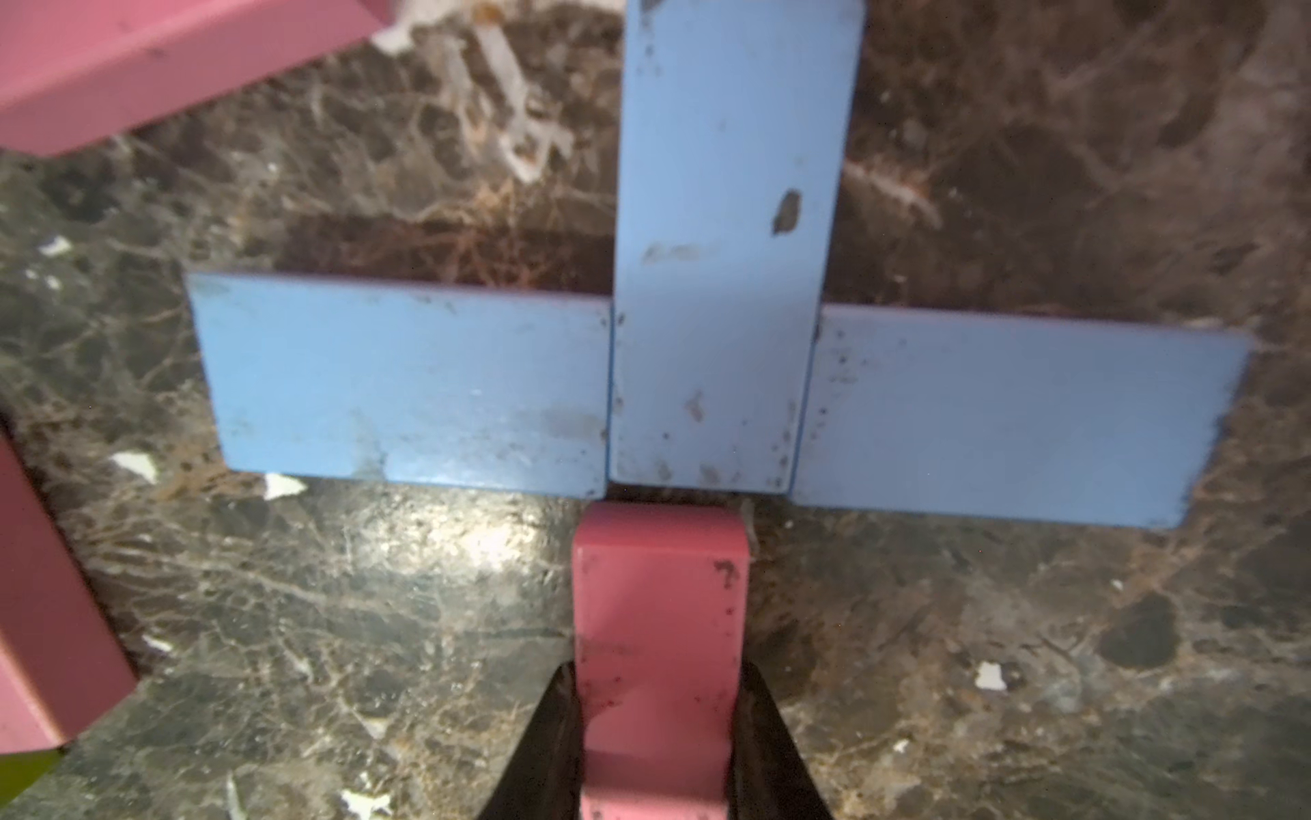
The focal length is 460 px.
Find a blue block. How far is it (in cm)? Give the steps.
Position in the image: (1004, 417)
Endpoints: (1014, 517), (1027, 319)
Span in pixels = sqrt((1027 - 1014)^2 + (517 - 319)^2) = 198 px
Physical span: about 2.8 cm
Distance = focal length * physical span / span in pixels = 460 * 2.8 / 198 = 6.5 cm
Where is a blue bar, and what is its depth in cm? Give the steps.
Position in the image: (739, 75)
Endpoints: (617, 233), (828, 247)
Span in pixels = sqrt((828 - 617)^2 + (247 - 233)^2) = 211 px
Physical span: about 2.8 cm
Distance = focal length * physical span / span in pixels = 460 * 2.8 / 211 = 6.1 cm
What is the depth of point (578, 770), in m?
0.083
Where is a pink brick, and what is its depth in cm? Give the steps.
Position in the image: (662, 562)
Endpoints: (575, 661), (741, 661)
Span in pixels = 741 - 575 = 166 px
Physical span: about 2.7 cm
Distance = focal length * physical span / span in pixels = 460 * 2.7 / 166 = 7.5 cm
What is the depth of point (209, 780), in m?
0.110
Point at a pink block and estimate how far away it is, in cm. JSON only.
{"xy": [102, 63], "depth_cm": 5.8}
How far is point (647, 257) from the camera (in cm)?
6.2
